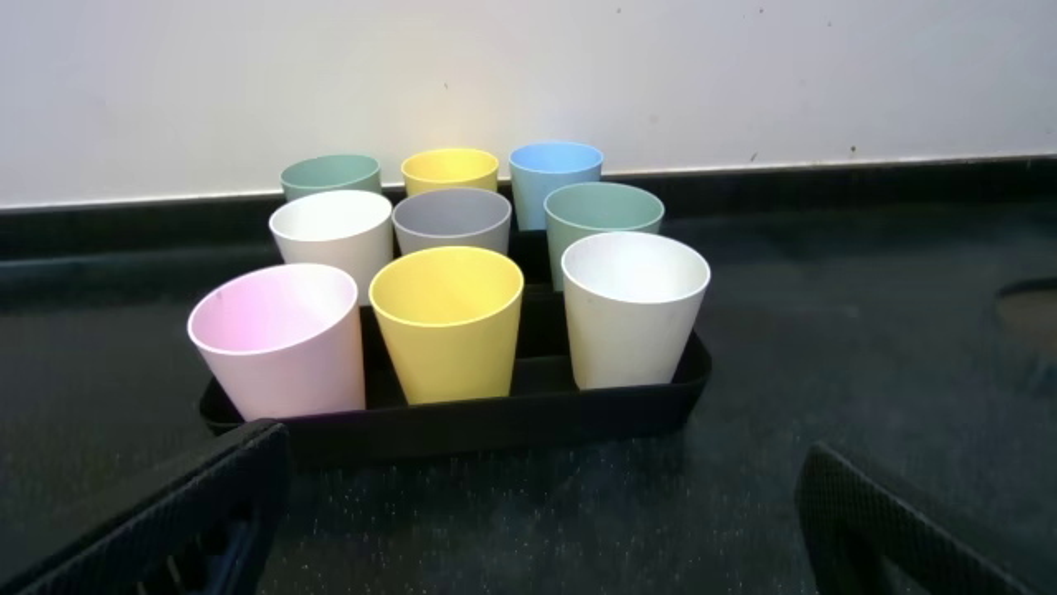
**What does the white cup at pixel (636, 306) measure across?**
0.065 m.

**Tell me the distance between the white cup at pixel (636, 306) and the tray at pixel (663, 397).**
0.056 m.

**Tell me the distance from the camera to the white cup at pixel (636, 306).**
0.244 m.

